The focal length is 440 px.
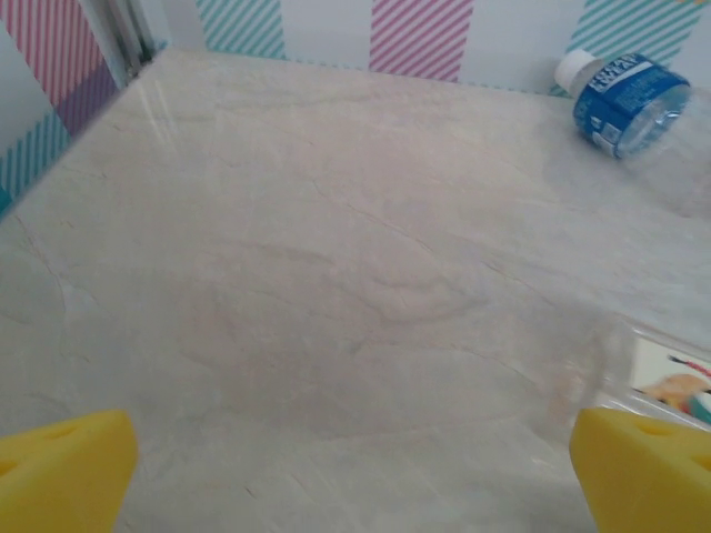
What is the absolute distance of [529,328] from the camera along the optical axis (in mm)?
253

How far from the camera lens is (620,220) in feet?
1.000

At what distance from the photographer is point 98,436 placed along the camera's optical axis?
80 millimetres

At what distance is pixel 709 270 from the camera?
280mm

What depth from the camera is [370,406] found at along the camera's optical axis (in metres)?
0.225

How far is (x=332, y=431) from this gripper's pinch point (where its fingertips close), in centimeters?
13.3

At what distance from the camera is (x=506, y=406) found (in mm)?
226

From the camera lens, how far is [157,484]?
0.661 feet

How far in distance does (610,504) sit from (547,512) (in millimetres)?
140

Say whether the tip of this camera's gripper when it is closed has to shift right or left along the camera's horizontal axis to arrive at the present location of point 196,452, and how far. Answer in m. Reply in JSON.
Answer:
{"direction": "left", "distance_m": 0.075}

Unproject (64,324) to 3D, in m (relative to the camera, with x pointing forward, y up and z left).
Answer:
(0.250, -0.033, 0.164)

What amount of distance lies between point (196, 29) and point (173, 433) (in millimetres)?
405

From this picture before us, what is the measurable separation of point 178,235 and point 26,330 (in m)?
0.101

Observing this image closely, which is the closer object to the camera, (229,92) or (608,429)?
(608,429)

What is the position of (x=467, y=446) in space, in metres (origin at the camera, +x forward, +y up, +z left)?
(0.214, -0.088, -0.058)

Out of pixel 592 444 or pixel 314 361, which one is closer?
pixel 592 444

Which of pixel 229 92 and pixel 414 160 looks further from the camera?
pixel 229 92

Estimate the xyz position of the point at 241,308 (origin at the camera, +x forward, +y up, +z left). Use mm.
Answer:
(259, -24, 64)

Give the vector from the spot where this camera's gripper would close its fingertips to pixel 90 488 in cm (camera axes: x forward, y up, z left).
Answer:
(-1.5, -0.5, 4.8)

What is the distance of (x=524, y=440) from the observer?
21.6 cm

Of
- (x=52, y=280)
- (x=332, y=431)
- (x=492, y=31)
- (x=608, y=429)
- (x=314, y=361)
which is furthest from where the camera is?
(x=492, y=31)

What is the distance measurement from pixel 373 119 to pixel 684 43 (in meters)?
0.263

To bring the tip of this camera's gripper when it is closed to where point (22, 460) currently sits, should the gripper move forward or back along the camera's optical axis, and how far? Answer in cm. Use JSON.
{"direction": "back", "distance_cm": 2.4}

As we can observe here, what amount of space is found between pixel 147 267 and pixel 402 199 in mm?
178

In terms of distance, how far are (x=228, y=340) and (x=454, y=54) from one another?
33.3 centimetres

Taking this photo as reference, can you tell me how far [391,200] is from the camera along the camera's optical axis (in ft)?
1.027

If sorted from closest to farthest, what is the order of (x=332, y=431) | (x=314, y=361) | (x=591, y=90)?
(x=332, y=431) → (x=314, y=361) → (x=591, y=90)
